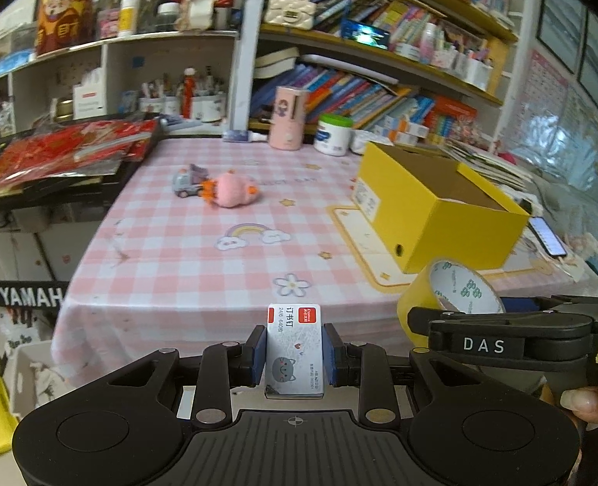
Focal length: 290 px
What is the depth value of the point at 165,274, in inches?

Around 12 inches

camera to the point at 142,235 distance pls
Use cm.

Around 36 centimetres

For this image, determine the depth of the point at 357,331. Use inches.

Around 14 inches

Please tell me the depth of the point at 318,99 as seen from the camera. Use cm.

Around 81 centimetres

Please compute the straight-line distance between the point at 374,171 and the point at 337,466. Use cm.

Around 46 centimetres

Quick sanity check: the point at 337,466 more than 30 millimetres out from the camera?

Yes

